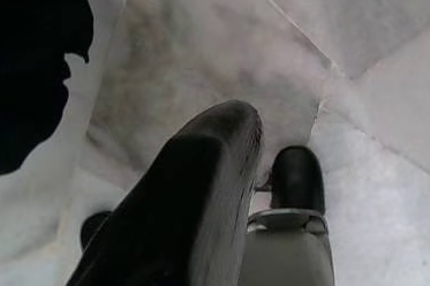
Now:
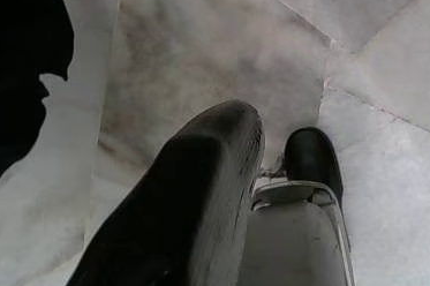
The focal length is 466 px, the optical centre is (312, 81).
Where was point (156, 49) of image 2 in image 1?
[157, 48]
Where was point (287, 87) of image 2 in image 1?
[283, 103]
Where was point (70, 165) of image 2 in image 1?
[55, 153]
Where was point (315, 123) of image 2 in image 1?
[305, 143]
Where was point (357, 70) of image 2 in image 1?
[354, 96]
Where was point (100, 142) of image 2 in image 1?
[88, 134]
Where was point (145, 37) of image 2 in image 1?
[148, 35]
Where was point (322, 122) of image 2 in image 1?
[312, 142]
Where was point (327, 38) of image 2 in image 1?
[328, 61]
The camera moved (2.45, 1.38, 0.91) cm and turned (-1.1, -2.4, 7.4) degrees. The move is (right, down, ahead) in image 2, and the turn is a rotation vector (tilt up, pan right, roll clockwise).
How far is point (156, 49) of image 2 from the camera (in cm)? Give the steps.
In image 1: (157, 48)
Lens distortion: small
Corrected for the turn = (157, 48) rotated by (1.1, 2.4, -7.4) degrees = (175, 58)
Disparity in x = 175 - 156 = 19 px
Pixels from centre = 175 - 312 = -137 px
Depth = (focal length * move right - pixels from centre * move ahead) / disparity = (466 * 2.45 - (-137) * 0.91) / 19 = (1141.7 - (-124.67)) / 19 = 1266.37 / 19 = 66.7 cm
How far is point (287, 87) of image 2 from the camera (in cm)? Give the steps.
In image 1: (283, 103)
Lens distortion: small
Corrected for the turn = (283, 103) rotated by (1.1, 2.4, -7.4) degrees = (305, 96)
Disparity in x = 305 - 287 = 18 px
Pixels from centre = 305 - 312 = -7 px
Depth = (focal length * move right - pixels from centre * move ahead) / disparity = (466 * 2.45 - (-7) * 0.91) / 18 = (1141.7 - (-6.37)) / 18 = 1148.07 / 18 = 63.8 cm
